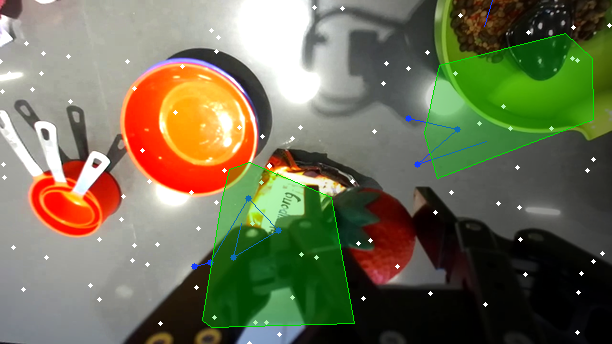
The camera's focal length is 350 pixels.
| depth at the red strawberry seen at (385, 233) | 0.147 m |
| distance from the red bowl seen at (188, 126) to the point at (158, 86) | 0.055 m |
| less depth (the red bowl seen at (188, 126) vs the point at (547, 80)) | the point at (547, 80) |
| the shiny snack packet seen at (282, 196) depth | 0.397 m |
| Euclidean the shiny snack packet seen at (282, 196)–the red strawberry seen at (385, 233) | 0.258 m |
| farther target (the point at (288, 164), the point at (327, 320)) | the point at (288, 164) |
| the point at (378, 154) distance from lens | 0.412 m |
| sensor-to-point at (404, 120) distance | 0.391 m |
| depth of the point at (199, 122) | 0.401 m |
